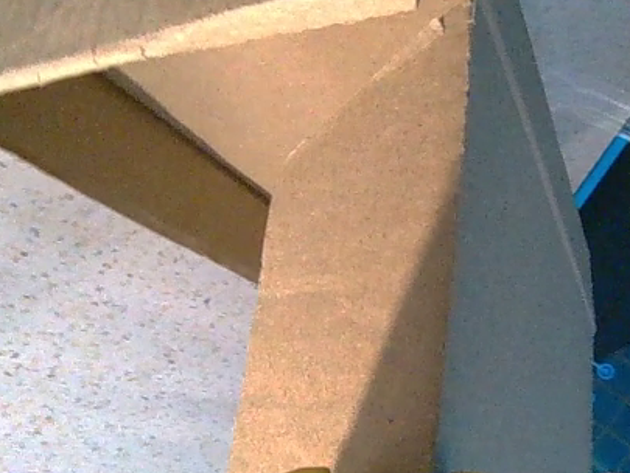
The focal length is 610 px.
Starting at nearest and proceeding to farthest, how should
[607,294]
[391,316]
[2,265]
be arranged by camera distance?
1. [391,316]
2. [2,265]
3. [607,294]

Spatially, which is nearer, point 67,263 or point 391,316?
point 391,316

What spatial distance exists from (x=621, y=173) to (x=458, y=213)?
0.686 metres

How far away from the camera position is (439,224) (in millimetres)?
115

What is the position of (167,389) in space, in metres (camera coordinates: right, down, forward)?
(-0.087, 0.091, 0.365)

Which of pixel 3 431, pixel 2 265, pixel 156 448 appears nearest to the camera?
pixel 2 265

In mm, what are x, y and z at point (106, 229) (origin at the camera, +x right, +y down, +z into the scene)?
(-93, -3, 285)

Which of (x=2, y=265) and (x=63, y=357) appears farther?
(x=63, y=357)

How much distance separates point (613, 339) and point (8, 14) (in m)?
0.654

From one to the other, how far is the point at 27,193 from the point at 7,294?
47 millimetres

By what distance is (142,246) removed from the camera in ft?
0.991

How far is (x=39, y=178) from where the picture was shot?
0.832ft

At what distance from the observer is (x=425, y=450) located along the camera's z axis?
94 millimetres

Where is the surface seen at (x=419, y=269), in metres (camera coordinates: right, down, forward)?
(0.020, 0.006, 0.114)

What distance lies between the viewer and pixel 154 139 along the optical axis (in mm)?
261

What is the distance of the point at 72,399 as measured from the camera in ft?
1.054

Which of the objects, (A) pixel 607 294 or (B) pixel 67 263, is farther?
(A) pixel 607 294

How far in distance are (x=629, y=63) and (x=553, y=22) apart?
0.184m

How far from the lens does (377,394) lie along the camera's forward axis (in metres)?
0.109

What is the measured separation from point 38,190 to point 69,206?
1.5 centimetres

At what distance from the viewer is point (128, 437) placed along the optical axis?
0.363 m

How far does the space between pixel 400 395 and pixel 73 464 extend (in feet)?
0.986

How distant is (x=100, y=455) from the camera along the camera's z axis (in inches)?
13.97
